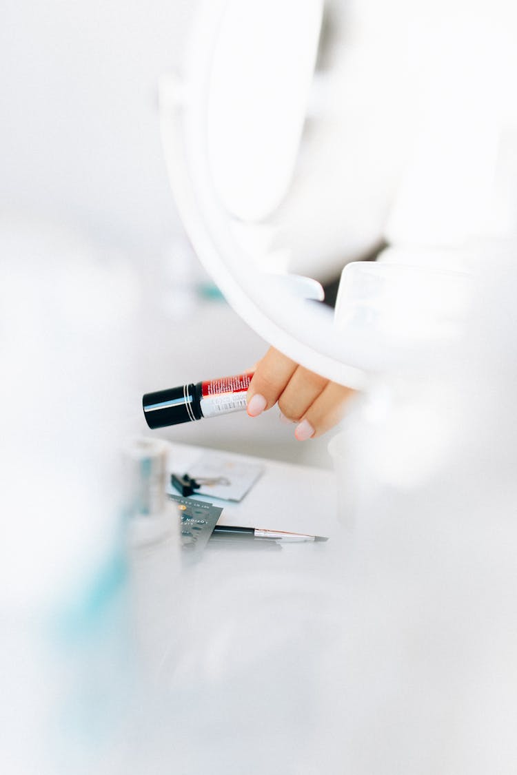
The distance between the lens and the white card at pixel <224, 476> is 52 cm.
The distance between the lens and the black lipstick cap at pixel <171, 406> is 43 cm.
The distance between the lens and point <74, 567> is 36 cm.
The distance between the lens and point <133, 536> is 37 cm.
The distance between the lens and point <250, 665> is 35 cm.
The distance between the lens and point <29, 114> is 44 cm.
